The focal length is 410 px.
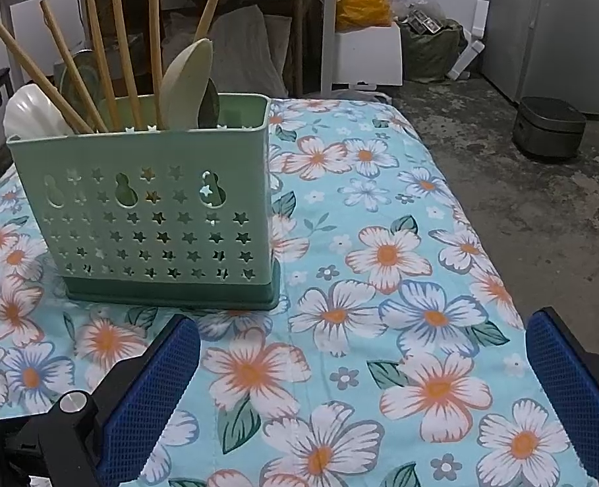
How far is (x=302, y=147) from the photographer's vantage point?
1.391 ft

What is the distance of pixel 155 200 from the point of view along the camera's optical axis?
240 millimetres

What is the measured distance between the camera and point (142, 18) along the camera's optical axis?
1.757 metres

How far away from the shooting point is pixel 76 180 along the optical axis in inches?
9.04

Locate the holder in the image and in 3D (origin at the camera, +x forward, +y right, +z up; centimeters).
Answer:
(147, 204), at (24.1, -9.5, 2.2)

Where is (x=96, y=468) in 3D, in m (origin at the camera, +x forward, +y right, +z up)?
(0.061, -0.040, -0.043)

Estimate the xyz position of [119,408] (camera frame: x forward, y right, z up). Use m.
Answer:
(0.075, -0.039, -0.035)

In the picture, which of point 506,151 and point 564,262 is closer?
point 564,262

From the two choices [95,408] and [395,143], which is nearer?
[95,408]

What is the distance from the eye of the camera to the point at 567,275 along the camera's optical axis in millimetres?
934

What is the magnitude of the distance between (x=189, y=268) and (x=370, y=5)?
1.820 m

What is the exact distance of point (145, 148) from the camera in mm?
215

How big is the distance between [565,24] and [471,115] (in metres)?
0.668

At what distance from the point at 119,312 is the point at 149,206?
98 millimetres

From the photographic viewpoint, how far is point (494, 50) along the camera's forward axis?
5.958 ft

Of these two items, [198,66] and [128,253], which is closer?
[198,66]

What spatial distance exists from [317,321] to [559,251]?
1030 mm

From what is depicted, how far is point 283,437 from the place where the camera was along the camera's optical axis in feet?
0.721
